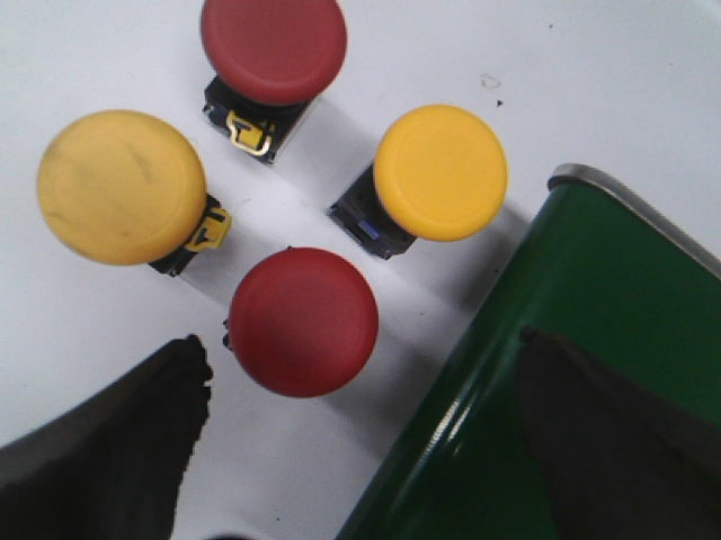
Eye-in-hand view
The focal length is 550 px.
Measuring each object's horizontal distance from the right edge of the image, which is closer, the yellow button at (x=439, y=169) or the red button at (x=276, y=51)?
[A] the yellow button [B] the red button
A
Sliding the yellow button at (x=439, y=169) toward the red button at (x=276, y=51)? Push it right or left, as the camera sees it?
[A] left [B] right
A
